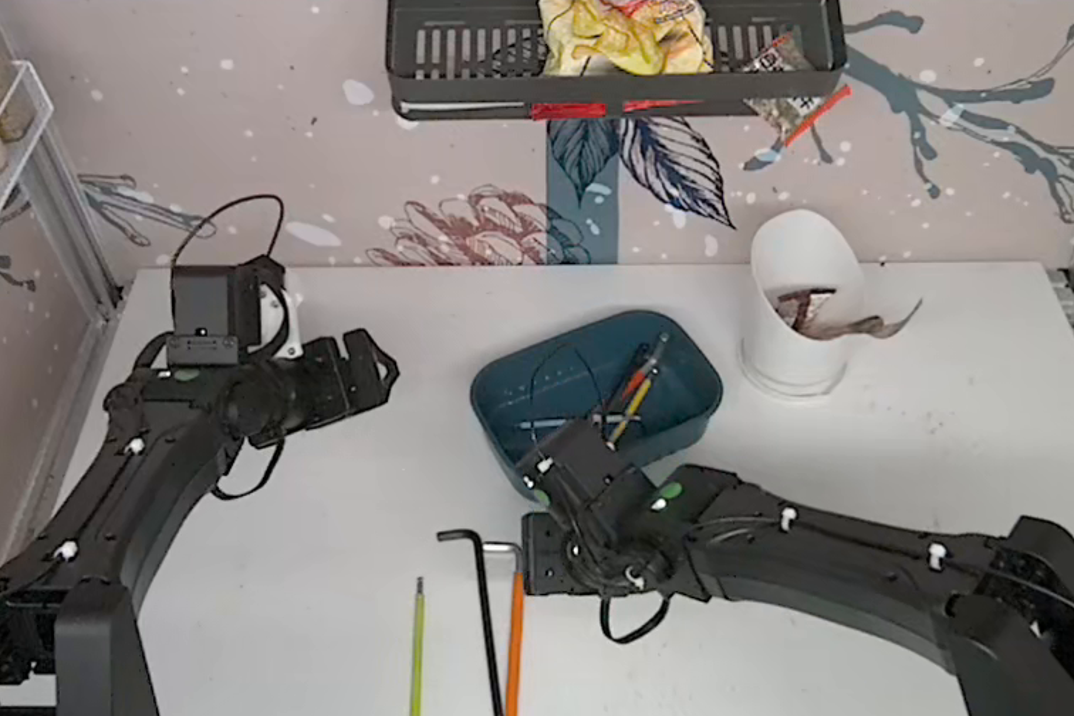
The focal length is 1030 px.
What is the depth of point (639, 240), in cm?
125.2
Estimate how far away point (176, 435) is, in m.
0.62
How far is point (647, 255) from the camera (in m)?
1.26
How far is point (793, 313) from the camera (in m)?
1.08
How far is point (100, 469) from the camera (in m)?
0.58
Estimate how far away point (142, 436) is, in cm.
61.0
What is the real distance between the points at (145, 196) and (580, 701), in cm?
75.3
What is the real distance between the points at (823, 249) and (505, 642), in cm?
50.8
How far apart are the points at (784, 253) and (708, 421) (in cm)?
18.8
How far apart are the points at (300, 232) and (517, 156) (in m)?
0.28
